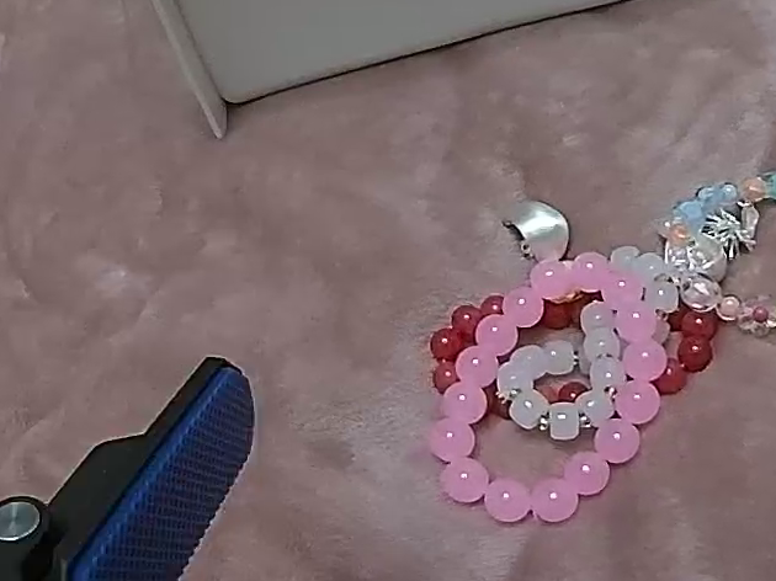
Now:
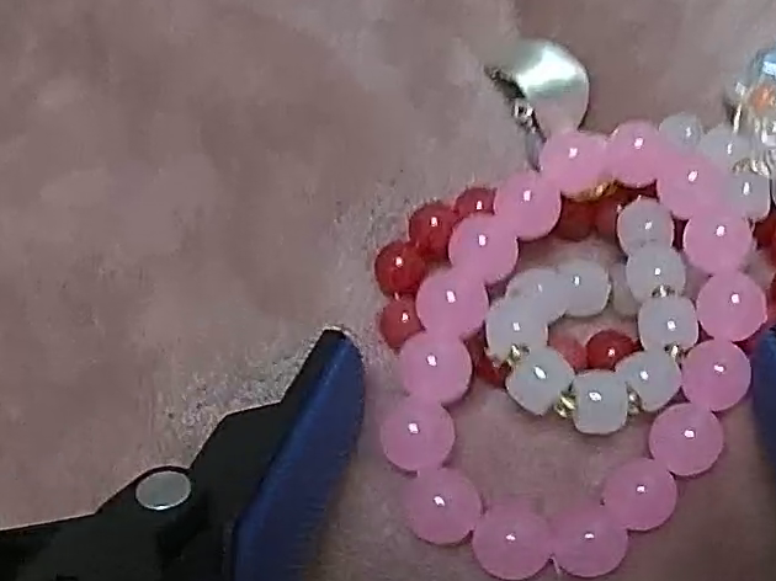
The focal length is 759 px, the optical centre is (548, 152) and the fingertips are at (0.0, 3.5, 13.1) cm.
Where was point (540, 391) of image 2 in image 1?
[528, 415]
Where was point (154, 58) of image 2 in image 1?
[281, 220]
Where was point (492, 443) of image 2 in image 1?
[498, 445]
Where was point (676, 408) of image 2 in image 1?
[611, 421]
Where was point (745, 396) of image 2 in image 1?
[656, 417]
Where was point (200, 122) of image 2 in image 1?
[313, 262]
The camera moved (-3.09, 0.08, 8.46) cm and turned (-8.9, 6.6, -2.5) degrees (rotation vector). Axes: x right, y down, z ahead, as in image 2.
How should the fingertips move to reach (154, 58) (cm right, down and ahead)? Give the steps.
Same point in image 1: (281, 220)
Lens distortion: too large to triangulate
Estimated depth ≈ 15.0 cm
Right of the camera ≈ -8.7 cm
Down from the camera ≈ -2.1 cm
Offset = (right, down, depth) − fingertips = (-8.7, -2.1, 15.0) − (0.0, 3.5, 13.1) = (-8.7, -5.6, 1.9) cm
Between the fingers? no
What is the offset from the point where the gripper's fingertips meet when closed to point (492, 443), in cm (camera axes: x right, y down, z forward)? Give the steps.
Same point in image 1: (498, 445)
Lens distortion: significant, but it mostly cancels in the depth
Corrected for the turn = (498, 445) rotated by (8.9, -6.6, 2.5) degrees = (403, 315)
Disparity in y = 315 − 443 = -128 px
Pixels from centre = 315 − 152 = 163 px
Depth = (focal length × move down − pixels from centre × move ahead) ÷ disparity = (759 × 0.08 − 163 × 8.46) ÷ (-128) = (60.72 − 1378.98) ÷ (-128) = -1318.26 ÷ (-128) = 10.3 cm
Right of the camera ≈ -0.8 cm
Down from the camera ≈ 4.2 cm
Offset = (right, down, depth) − fingertips = (-0.8, 4.2, 10.3) − (0.0, 3.5, 13.1) = (-0.8, 0.7, -2.8) cm
Between the fingers? maybe
